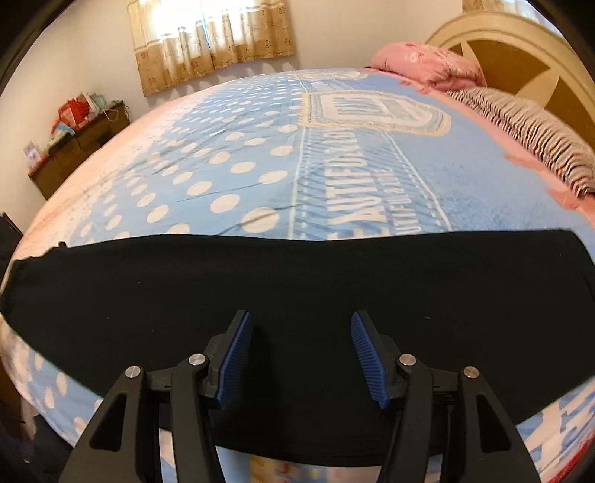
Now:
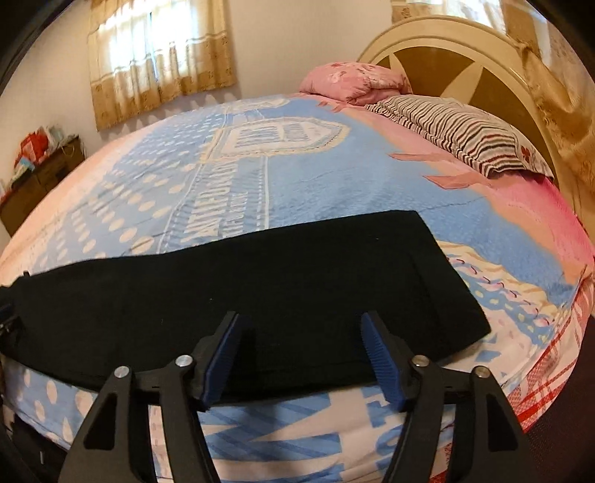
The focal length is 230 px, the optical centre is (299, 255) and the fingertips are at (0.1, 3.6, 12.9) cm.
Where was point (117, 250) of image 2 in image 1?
[214, 224]
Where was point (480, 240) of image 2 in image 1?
out of view
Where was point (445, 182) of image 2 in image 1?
[560, 200]
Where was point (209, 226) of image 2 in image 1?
[367, 206]
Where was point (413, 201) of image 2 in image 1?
[552, 218]
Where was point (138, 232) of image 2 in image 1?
[243, 201]
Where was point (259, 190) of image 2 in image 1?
[405, 169]
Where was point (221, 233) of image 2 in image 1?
[392, 220]
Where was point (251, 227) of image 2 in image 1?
[427, 218]
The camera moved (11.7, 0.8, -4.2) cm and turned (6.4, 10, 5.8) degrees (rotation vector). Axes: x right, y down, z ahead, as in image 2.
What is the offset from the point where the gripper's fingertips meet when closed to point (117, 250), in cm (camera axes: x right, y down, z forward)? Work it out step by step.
Same point in image 1: (214, 224)
Lens distortion: too large to triangulate
Depth by eye ≈ 22.6 cm
Right of the camera ≈ -23.5 cm
Down from the camera ≈ -0.7 cm
From the fingertips = (right, down, depth) − fingertips = (-23.5, -0.7, 22.6) − (0.1, 3.6, 12.9) = (-23.6, -4.3, 9.7) cm
Between the fingers? no
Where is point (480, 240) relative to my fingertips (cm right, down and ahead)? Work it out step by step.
Same point in image 1: out of view, so can't triangulate
Depth by eye ≈ 15.0 cm
Right of the camera ≈ 15.4 cm
Down from the camera ≈ -1.3 cm
From the fingertips = (right, down, depth) − fingertips = (15.4, -1.3, 15.0) − (0.1, 3.6, 12.9) = (15.3, -4.9, 2.1) cm
Between the fingers? no
